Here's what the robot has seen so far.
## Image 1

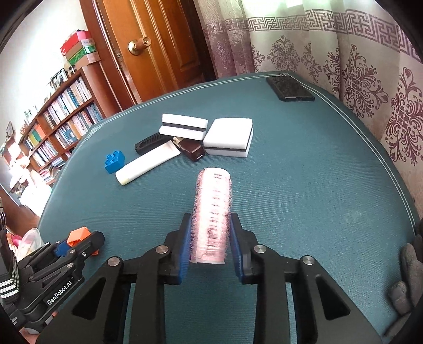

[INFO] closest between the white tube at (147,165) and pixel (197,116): the white tube at (147,165)
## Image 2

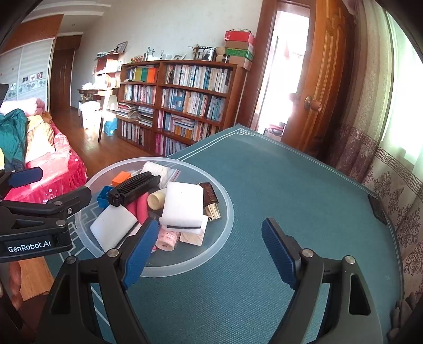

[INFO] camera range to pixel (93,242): 13 centimetres
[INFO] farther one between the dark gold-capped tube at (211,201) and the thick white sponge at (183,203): the dark gold-capped tube
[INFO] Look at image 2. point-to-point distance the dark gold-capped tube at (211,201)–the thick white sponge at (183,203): 6 centimetres
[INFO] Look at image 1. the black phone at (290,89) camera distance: 29 centimetres
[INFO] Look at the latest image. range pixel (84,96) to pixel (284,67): 364 centimetres
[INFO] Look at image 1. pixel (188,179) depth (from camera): 20 centimetres
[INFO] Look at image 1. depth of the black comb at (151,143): 25 centimetres
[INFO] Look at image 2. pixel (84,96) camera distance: 203 centimetres
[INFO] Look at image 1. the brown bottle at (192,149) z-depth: 21 centimetres
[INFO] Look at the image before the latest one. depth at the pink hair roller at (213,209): 11 centimetres
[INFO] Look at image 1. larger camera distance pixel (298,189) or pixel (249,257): pixel (298,189)
